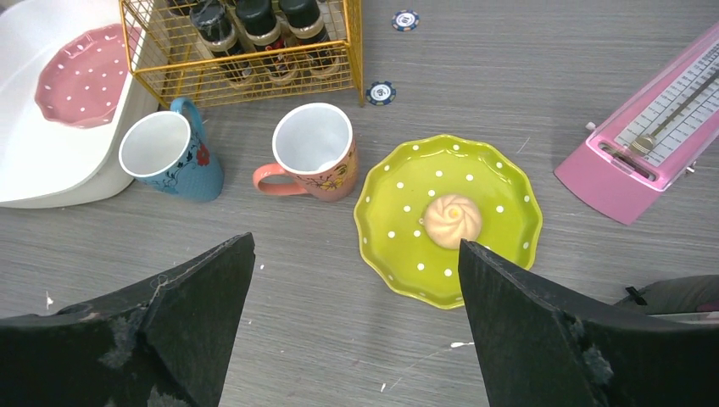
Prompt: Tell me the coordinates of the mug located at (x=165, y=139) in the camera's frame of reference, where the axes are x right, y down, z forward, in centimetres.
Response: [-22.5, -7.5, 41.9]

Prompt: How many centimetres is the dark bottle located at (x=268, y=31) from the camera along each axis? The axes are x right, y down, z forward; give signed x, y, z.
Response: [-10.4, -19.3, 40.6]

